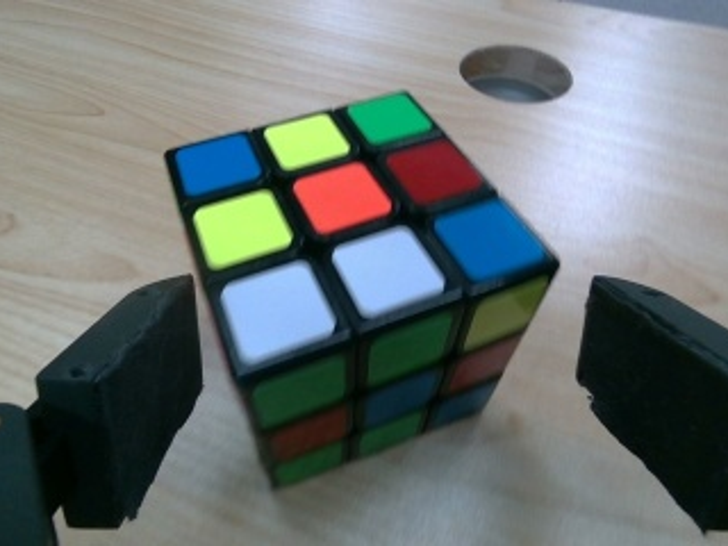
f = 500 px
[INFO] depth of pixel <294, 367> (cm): 7.4
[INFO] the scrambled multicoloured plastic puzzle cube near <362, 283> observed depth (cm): 8.0
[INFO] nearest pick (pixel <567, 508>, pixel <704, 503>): pixel <704, 503>
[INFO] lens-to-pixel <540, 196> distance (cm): 17.5
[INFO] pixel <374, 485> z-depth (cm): 11.4
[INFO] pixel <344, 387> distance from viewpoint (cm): 8.5
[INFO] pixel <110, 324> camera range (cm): 7.1
